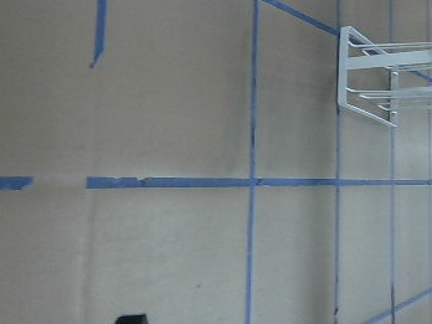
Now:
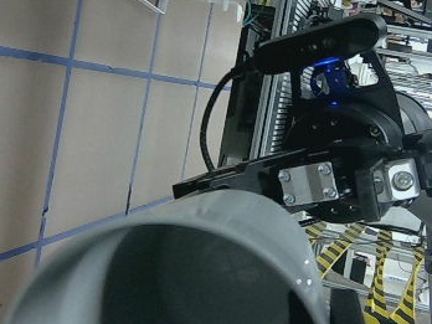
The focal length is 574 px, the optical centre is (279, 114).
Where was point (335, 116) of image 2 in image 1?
moved
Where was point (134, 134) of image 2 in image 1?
[388, 236]
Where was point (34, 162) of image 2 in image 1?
[324, 269]
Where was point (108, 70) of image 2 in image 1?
[363, 183]
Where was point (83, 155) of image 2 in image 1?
[355, 259]
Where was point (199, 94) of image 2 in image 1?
out of view
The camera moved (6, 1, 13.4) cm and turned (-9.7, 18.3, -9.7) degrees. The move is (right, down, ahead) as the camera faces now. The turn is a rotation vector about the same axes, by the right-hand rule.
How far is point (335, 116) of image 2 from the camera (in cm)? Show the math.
In image 1: it moved, so can't triangulate
Depth: about 34.2 cm
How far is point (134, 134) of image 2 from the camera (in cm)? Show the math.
In image 1: (388, 236)
Lens distortion: small
Without the rotation = (388, 236) rotated by (9.7, -18.3, 9.7) degrees = (190, 137)
Parallax in x = 190 - 134 = 56 px
Pixels from centre = 190 - 279 = -89 px
Depth = (focal length * move right - pixels from centre * move ahead) / parallax = (574 * 6 - (-89) * 13.4) / 56 = (3444 - (-1192.6)) / 56 = 4636.6 / 56 = 82.8 cm
